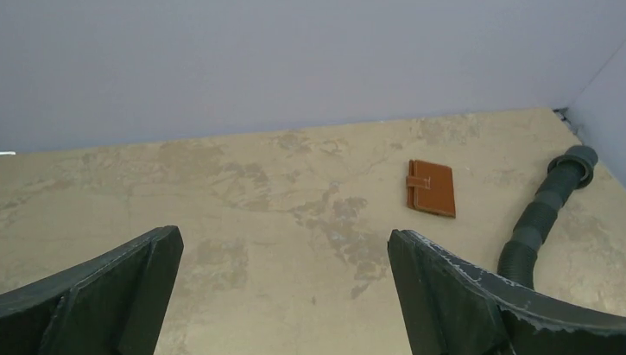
Q: As seen in the photo, which lies farther from the camera: point x=564, y=82 or point x=522, y=296?
A: Ranking point x=564, y=82 and point x=522, y=296 by depth, the farther comes out as point x=564, y=82.
Q: Distance from camera: which is greater, point x=277, y=309 or point x=597, y=191?
A: Between point x=277, y=309 and point x=597, y=191, the one lying at greater depth is point x=597, y=191.
Q: Please compute the straight-line distance between point x=126, y=265 and point x=277, y=309. No need to be exact.
A: A straight line from point x=126, y=265 to point x=277, y=309 would be 17 in long.
Q: What distance is point x=77, y=254 from the camera at? No need to be exact.
A: The photo places point x=77, y=254 at a depth of 20 in.
Q: I need to know if point x=475, y=41 is closer than 10 in to the camera.
A: No.
Q: does point x=126, y=265 exceed 1.8 in in distance from the camera
A: Yes.
Q: How far do you reckon point x=522, y=296 is from point x=475, y=41? No need to be exact.
A: The estimated distance from point x=475, y=41 to point x=522, y=296 is 26 in.
